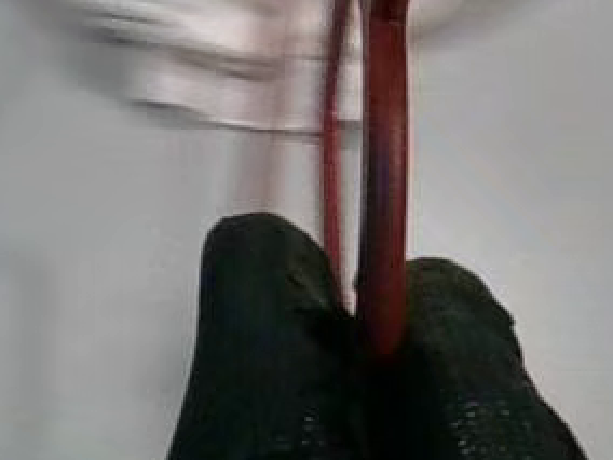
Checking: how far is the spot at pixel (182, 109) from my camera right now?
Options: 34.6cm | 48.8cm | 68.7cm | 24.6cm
24.6cm

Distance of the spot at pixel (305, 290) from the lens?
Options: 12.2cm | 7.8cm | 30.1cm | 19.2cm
7.8cm

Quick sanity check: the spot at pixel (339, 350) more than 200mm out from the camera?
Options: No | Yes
No

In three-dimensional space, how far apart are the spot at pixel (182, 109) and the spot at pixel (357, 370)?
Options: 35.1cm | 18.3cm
18.3cm

